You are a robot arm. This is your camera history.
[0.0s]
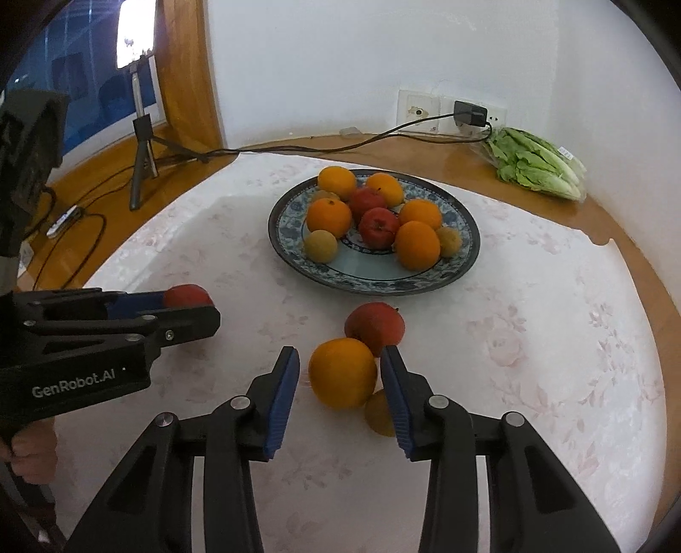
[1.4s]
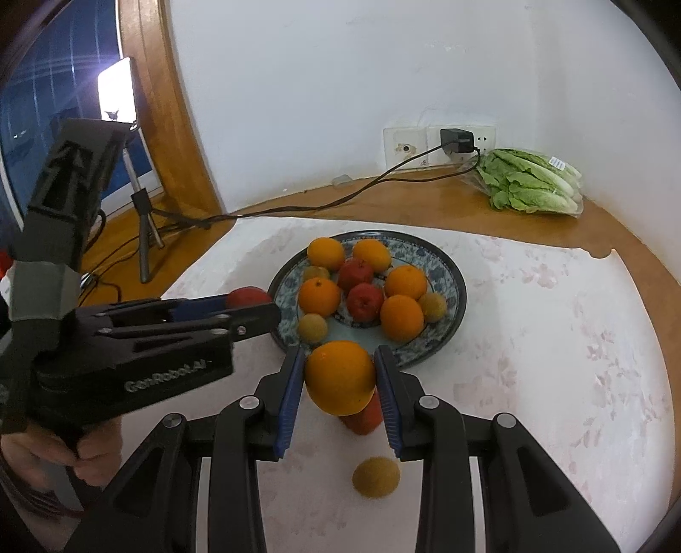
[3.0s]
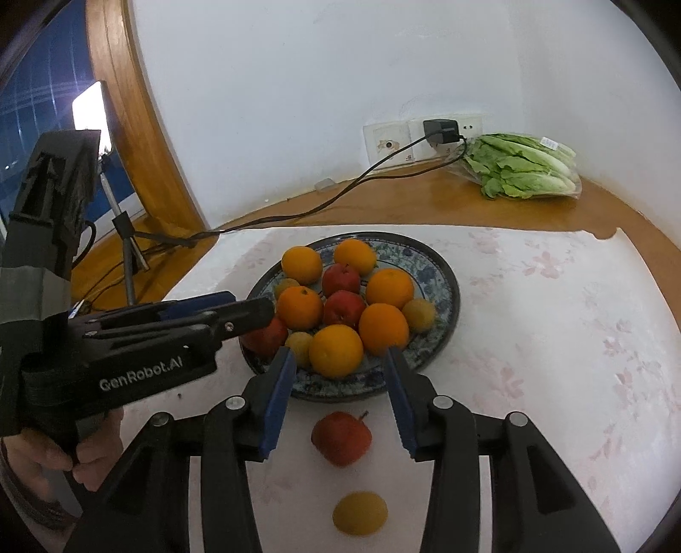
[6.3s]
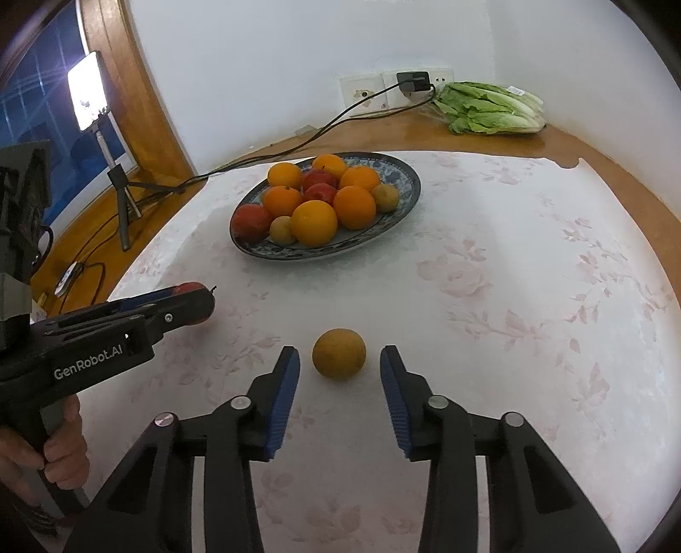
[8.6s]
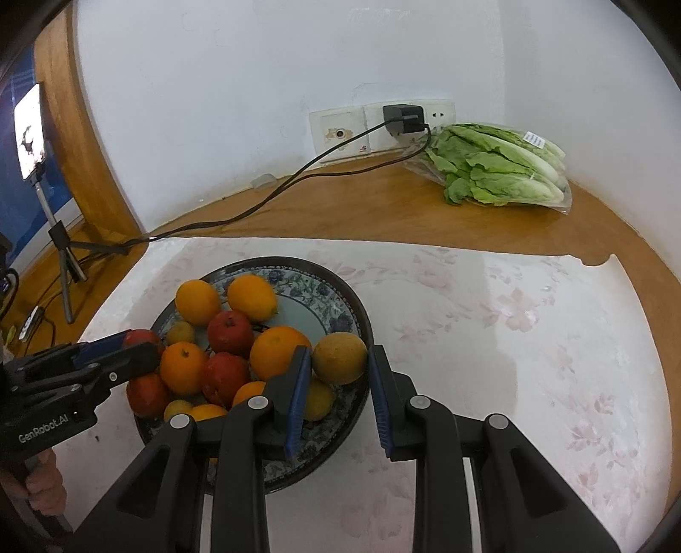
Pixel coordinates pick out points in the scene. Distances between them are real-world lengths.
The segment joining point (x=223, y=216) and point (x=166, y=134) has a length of 0.168 metres.
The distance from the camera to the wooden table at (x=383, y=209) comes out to 0.280 metres.
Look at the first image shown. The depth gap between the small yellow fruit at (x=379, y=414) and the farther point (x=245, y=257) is 0.093 metres.
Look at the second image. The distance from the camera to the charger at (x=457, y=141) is 0.381 metres.
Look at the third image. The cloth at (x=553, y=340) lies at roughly 0.142 metres from the camera.
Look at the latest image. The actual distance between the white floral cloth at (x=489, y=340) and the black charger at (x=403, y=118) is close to 0.307 metres.
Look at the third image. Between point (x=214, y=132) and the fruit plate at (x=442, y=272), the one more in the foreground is the fruit plate at (x=442, y=272).
